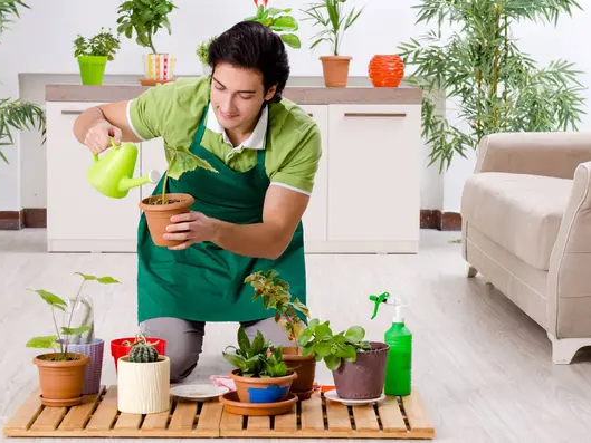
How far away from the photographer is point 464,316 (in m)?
3.91

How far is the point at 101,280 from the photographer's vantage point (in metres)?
2.62

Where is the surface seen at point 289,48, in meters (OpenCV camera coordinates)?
(-0.03, -0.90, 5.77)

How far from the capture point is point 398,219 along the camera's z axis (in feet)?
17.6

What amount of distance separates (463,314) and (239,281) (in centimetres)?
126

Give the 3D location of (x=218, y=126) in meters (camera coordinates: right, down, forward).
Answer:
(-0.19, -0.23, 2.75)

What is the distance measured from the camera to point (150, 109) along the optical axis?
2.86 meters

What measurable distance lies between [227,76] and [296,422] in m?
0.81

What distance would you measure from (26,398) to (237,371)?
538mm

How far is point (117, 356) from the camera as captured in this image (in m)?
2.78

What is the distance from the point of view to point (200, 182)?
288cm

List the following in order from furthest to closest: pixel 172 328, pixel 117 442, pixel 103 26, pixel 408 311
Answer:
pixel 103 26 → pixel 408 311 → pixel 172 328 → pixel 117 442

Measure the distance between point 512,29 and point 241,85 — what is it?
3698mm

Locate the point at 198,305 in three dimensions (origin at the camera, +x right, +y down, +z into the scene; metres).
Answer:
(-0.26, 0.22, 2.97)

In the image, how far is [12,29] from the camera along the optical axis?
5.80 metres

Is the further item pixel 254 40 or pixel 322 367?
pixel 322 367

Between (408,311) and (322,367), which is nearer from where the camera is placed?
(322,367)

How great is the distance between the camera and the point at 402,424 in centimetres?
252

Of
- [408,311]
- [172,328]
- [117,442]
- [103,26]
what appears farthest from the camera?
[103,26]

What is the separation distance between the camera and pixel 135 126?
2875 mm

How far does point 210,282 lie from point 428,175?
3.37 meters

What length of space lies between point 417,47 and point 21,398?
3549 millimetres
